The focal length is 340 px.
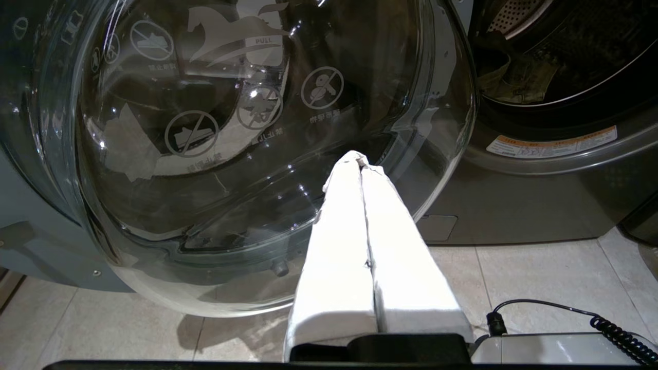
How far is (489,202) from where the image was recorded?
2.421 ft

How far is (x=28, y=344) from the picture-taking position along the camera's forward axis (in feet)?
2.480

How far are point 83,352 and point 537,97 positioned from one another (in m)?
1.132

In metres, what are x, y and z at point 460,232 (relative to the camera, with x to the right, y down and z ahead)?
(0.327, 0.104, 0.826)

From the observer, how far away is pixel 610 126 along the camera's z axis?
24.69 inches

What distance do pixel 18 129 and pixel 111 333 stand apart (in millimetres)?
714

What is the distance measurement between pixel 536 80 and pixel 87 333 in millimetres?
1147

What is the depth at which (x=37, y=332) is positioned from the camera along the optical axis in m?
0.774

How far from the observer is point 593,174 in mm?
679

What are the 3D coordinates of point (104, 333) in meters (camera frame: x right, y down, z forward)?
(-0.517, 0.332, 0.767)

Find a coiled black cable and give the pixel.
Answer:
(612, 328)

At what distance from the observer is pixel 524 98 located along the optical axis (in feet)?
2.282

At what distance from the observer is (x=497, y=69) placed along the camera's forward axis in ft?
2.192

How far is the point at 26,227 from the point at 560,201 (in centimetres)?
89.7

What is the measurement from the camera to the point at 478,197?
726 millimetres
